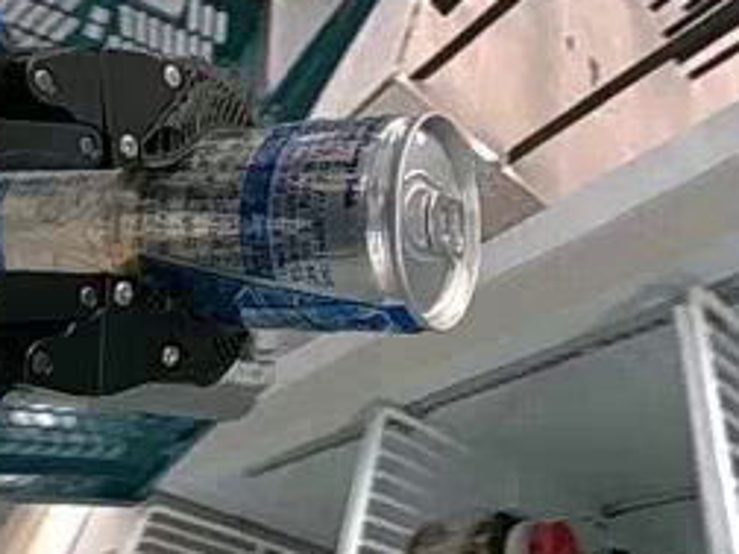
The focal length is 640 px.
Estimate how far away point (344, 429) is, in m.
0.589
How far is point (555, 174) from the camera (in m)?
1.470
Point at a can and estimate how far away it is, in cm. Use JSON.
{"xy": [303, 227], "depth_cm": 14.4}
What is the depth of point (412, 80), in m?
1.232
